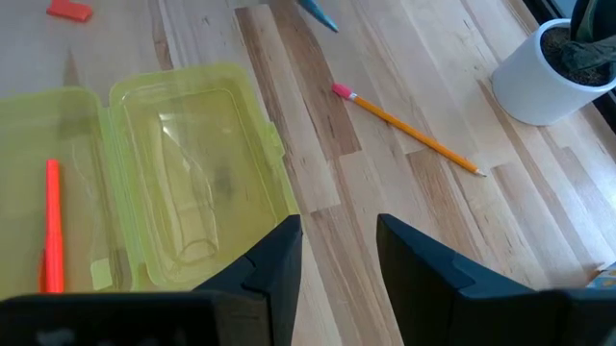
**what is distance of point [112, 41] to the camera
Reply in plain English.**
The z-distance from the camera to point [112, 41] is 36.7 cm.

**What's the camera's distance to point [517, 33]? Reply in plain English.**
Seen from the camera, point [517, 33] lies at a depth of 44.1 cm.

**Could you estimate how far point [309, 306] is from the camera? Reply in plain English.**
The estimated depth of point [309, 306] from the camera is 29.0 cm.

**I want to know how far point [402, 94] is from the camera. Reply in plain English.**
From the lens, point [402, 94] is about 38.4 cm away.

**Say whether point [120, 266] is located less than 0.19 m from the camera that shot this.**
No

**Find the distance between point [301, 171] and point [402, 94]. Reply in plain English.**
The direct distance between point [301, 171] and point [402, 94] works out to 16.2 cm.

